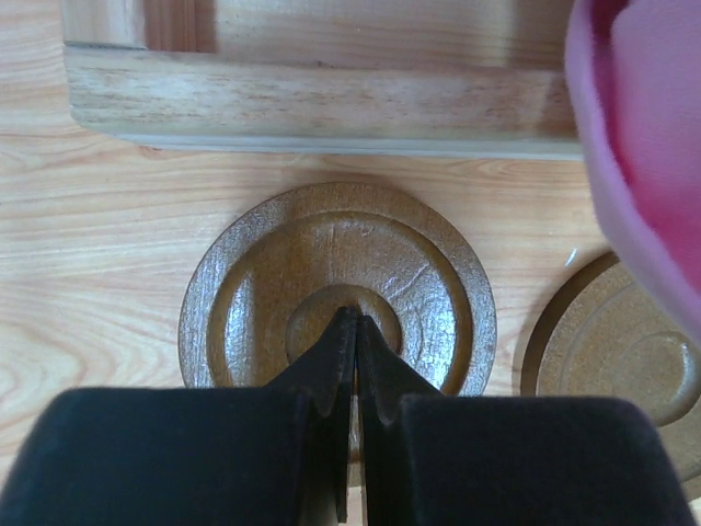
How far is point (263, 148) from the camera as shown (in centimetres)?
13.1

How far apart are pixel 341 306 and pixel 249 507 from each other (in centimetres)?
12.0

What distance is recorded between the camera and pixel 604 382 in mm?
166

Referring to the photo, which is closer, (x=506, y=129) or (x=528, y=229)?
(x=506, y=129)

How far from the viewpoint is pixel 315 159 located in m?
0.146

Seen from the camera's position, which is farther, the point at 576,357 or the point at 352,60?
the point at 576,357

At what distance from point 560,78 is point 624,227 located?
0.050m

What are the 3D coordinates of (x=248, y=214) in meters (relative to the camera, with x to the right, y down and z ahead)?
(-0.036, -0.017, 0.139)

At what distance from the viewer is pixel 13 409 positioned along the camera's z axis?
0.480 feet

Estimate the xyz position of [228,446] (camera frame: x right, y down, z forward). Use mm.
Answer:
(-9, 13, 31)

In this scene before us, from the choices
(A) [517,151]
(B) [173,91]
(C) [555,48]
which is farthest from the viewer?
(C) [555,48]

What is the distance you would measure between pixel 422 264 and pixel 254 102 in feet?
0.265

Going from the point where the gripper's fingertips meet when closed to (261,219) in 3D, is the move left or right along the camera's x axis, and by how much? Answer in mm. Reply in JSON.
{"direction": "left", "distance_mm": 31}

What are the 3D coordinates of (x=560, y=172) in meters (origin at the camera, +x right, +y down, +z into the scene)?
(0.075, -0.035, 0.157)

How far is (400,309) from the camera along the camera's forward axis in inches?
5.94

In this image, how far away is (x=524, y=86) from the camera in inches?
3.85

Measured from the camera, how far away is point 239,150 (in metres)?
0.139

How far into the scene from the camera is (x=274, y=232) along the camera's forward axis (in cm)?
14.2

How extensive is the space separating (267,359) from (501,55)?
0.131m

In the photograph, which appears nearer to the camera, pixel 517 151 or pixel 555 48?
pixel 517 151

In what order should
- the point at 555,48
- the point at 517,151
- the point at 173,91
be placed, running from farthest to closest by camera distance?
the point at 555,48 > the point at 517,151 > the point at 173,91

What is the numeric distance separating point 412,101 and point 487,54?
6.7cm

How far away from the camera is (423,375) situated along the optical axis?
15.5 centimetres

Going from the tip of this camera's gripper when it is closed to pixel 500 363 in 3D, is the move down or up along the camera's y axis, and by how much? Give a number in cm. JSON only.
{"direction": "down", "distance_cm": 1.9}

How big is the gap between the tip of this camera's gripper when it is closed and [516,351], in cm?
6.7

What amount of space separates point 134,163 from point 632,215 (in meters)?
0.139

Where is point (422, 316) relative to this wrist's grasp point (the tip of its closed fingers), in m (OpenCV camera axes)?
(0.024, -0.001, 0.002)
